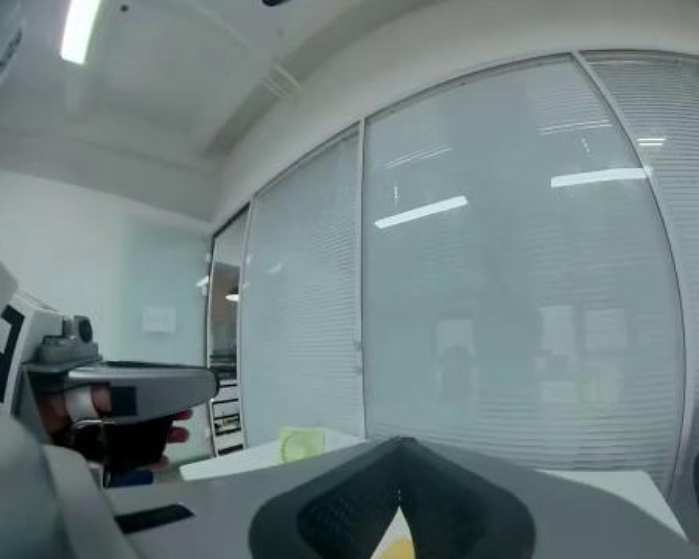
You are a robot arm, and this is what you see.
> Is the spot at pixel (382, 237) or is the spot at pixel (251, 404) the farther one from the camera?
Farther: the spot at pixel (251, 404)
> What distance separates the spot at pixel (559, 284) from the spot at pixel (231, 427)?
Straight line: 2.82 m.
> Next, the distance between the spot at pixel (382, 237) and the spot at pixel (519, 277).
About 0.54 m apart.
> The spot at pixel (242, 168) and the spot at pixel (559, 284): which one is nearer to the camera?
The spot at pixel (559, 284), by the look of it.
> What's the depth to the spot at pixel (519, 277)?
Approximately 0.57 m.
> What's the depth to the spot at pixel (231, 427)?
2.07 m from the camera.
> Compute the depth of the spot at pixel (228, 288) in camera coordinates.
It's 2.12 m away.
